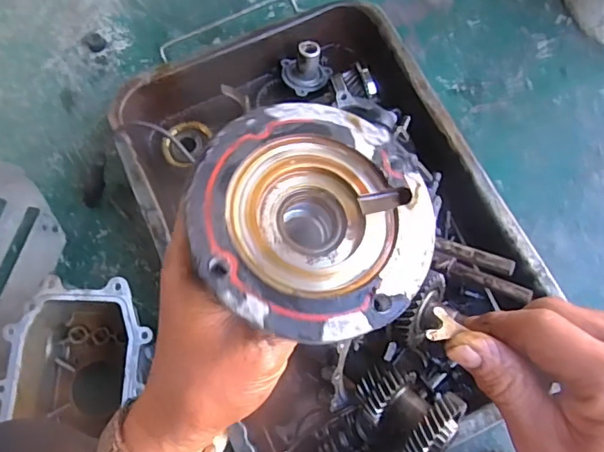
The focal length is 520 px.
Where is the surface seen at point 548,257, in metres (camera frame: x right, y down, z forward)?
(0.364, 0.047, 0.770)

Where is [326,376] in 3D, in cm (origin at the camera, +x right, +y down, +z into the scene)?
(2.7, 16.3, 56.1)

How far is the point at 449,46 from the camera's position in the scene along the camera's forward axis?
2.865 feet

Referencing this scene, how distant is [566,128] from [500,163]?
0.118 metres

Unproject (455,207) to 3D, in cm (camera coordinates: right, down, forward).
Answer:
(21.9, -2.6, 74.2)

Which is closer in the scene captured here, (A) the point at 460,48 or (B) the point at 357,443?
(B) the point at 357,443

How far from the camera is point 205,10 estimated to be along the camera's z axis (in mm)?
917

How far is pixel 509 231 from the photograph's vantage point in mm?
674

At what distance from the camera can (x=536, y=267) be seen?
0.656 m

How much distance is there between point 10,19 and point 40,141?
26.7 centimetres

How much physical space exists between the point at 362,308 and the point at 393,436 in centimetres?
53.2

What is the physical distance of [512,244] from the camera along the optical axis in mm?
674

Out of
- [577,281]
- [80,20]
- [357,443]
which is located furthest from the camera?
[80,20]

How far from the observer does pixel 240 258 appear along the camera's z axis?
0.728 feet

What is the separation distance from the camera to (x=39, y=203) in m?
0.793

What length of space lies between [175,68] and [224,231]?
0.605 m

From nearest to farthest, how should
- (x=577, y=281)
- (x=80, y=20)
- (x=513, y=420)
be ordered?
1. (x=513, y=420)
2. (x=577, y=281)
3. (x=80, y=20)

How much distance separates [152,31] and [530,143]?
666 mm

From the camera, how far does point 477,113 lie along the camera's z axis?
2.752 ft

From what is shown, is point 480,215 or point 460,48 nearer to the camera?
point 480,215

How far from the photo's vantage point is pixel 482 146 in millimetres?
829

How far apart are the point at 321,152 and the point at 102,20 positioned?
2.730ft
